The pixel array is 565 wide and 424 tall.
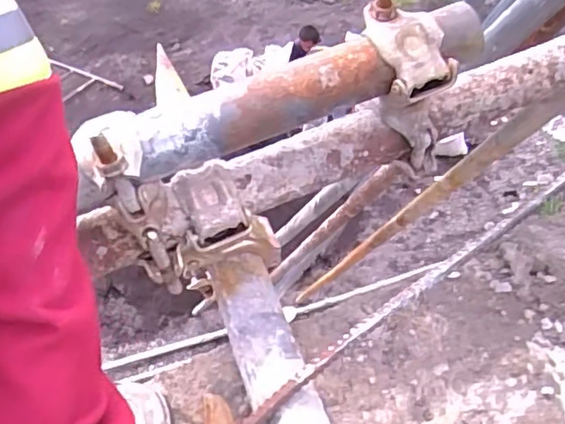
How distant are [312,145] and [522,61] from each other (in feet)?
0.69

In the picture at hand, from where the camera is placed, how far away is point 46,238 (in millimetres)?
253

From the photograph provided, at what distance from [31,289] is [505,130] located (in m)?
1.03

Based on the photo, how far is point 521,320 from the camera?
476 mm

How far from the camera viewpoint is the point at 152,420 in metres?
0.42

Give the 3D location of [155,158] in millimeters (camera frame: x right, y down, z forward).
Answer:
(-85, -36, 398)

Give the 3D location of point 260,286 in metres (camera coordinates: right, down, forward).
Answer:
(-0.018, 0.060, 0.473)

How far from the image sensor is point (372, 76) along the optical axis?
420mm

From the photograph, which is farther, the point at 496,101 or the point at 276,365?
the point at 496,101

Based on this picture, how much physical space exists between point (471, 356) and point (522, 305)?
7.0 centimetres

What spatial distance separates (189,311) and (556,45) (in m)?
0.79

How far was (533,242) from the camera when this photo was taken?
20.26 inches

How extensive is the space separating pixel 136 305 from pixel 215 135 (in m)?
0.74

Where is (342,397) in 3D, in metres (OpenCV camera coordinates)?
(0.047, 0.143, 0.452)

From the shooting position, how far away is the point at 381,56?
0.42 meters

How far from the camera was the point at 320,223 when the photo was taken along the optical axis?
6.144 ft

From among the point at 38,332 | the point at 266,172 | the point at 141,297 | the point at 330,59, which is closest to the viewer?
the point at 38,332

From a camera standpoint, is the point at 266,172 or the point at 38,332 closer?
the point at 38,332

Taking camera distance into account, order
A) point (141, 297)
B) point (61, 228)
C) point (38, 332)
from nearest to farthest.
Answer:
1. point (38, 332)
2. point (61, 228)
3. point (141, 297)

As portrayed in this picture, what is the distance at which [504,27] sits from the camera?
0.76 m

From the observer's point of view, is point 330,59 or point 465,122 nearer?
point 330,59

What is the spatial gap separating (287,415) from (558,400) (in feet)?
0.68

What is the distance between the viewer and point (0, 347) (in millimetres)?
234
